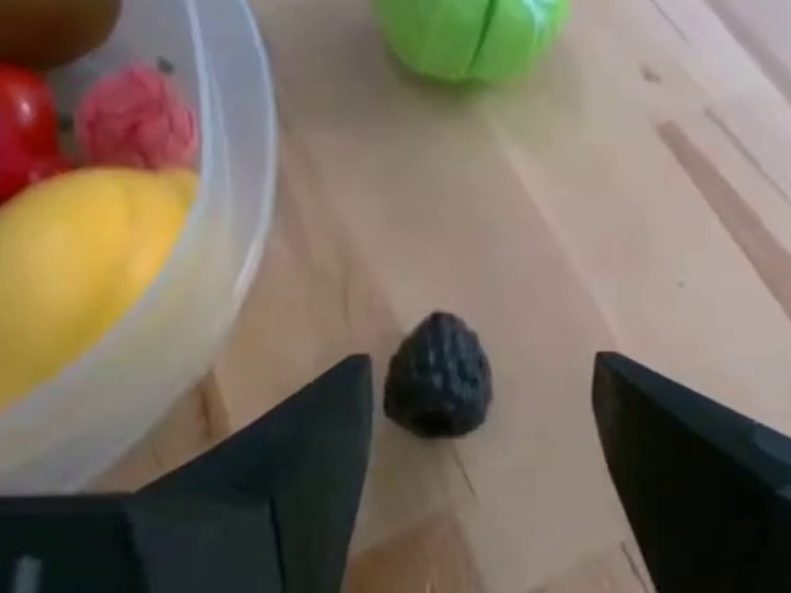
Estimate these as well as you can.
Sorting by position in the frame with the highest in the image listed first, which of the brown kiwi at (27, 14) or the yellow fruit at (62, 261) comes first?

the brown kiwi

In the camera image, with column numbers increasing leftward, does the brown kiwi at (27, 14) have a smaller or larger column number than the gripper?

larger

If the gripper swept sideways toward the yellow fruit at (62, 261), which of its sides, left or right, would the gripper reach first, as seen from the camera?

right

